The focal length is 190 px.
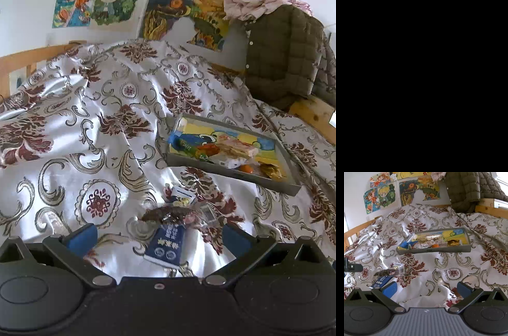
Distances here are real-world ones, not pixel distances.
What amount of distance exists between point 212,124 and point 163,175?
34.5cm

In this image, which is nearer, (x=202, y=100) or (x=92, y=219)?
(x=92, y=219)

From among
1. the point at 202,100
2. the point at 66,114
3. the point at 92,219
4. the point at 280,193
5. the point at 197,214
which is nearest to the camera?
the point at 92,219

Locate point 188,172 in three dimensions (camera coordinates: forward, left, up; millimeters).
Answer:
(401, -42, -9)

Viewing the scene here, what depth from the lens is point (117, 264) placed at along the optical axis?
7.72 inches

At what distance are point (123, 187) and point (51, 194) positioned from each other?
0.370ft

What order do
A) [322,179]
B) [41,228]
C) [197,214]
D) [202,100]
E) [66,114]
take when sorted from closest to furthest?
[41,228], [197,214], [66,114], [322,179], [202,100]

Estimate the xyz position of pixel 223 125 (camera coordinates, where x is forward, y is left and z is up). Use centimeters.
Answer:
(62.2, -18.7, 14.4)

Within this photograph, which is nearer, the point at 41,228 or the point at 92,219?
the point at 41,228

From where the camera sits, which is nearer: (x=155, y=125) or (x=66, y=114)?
(x=66, y=114)

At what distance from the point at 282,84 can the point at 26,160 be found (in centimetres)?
100.5

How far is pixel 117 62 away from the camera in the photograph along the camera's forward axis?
644 millimetres

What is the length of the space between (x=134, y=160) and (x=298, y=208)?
394 millimetres

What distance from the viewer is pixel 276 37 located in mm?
691

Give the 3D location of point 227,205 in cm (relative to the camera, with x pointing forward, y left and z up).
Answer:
(36.6, -11.8, -7.3)

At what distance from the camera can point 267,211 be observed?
14.64 inches

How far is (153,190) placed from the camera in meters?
0.31

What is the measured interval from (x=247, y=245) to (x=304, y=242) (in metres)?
0.03

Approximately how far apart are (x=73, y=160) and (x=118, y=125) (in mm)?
210

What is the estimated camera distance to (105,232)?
0.24 meters

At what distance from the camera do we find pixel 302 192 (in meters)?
0.45

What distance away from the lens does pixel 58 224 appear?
22.2 centimetres

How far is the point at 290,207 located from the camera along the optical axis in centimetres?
38.6
